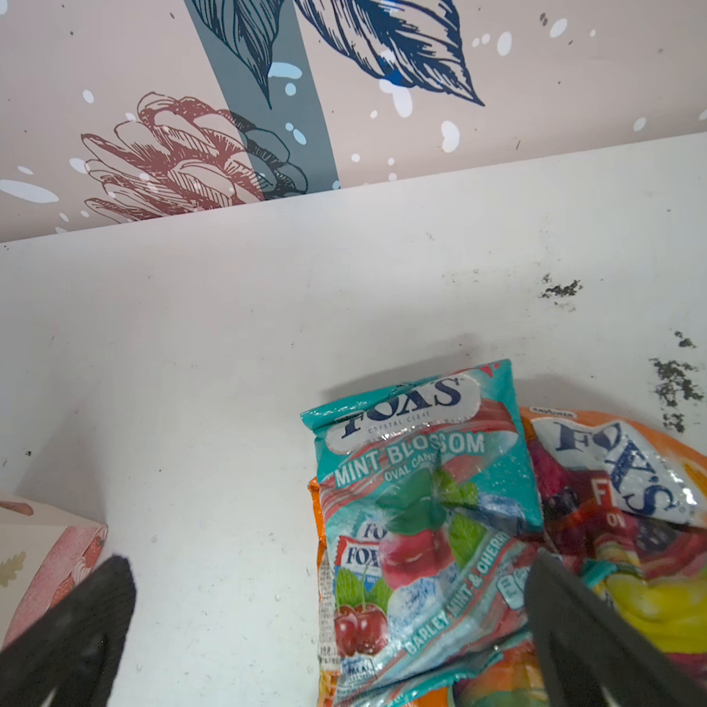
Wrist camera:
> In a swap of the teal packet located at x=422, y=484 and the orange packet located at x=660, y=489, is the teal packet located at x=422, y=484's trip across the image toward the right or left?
Right
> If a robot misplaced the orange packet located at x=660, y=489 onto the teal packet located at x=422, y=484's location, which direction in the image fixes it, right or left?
Right
